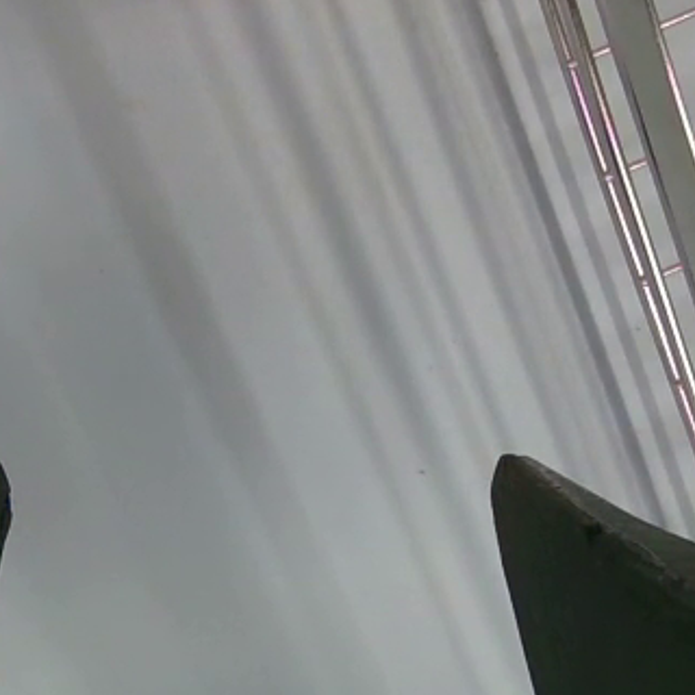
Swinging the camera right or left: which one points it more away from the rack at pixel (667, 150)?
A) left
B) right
A)
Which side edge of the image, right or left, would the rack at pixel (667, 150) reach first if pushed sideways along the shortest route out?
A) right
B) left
A)
